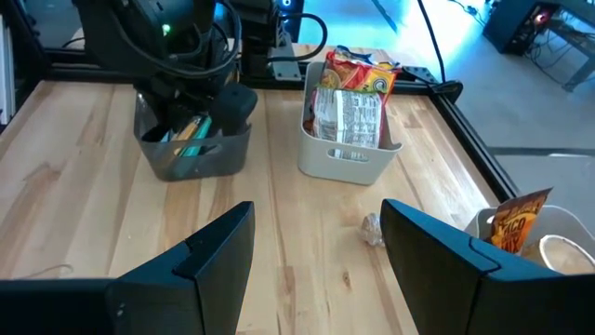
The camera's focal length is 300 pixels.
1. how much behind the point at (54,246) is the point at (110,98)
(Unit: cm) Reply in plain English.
It's 16.9 cm farther away.
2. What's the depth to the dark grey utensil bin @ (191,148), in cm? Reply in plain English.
Maybe 36.8 cm.
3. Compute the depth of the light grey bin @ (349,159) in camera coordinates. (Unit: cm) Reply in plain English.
Approximately 40.7 cm.
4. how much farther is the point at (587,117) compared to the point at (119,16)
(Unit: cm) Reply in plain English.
By about 212.9 cm.
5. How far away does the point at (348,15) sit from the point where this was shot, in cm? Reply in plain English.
The depth is 300.4 cm.
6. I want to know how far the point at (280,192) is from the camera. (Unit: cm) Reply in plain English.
42.0 cm.
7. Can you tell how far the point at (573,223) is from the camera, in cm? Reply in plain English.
Roughly 35.1 cm from the viewpoint.
